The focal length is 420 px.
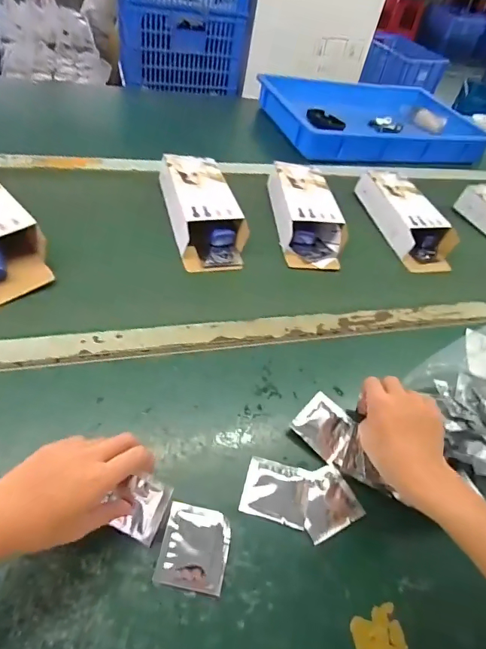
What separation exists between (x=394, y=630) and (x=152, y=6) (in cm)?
184.2

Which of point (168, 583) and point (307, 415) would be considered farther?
point (307, 415)

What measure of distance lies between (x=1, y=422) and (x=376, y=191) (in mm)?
728

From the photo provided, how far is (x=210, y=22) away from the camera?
1.553m

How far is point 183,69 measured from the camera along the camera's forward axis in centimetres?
163.2

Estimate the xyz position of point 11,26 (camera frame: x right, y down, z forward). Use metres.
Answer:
(-1.069, -1.375, 1.959)

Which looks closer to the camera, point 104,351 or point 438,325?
point 104,351

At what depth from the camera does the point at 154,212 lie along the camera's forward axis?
0.739m

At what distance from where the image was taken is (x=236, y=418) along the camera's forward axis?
506mm

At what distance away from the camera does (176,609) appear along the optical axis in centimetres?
37.3

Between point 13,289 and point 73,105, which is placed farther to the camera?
point 73,105

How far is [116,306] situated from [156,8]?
1368mm

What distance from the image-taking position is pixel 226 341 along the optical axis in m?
0.580

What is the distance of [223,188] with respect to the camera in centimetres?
73.4

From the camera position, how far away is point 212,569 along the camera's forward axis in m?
0.393

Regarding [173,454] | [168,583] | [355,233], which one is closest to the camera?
[168,583]

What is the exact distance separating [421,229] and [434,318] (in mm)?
197

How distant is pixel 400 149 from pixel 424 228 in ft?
1.010

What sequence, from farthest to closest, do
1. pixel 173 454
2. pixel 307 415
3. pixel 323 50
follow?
1. pixel 323 50
2. pixel 307 415
3. pixel 173 454

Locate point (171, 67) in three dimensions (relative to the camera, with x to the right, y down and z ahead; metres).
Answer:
(-0.272, -0.982, 1.621)

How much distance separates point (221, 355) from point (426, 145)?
0.806m

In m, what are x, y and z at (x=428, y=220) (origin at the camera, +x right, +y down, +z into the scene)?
(0.339, -0.190, 0.774)

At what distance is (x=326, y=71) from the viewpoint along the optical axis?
5.810 feet
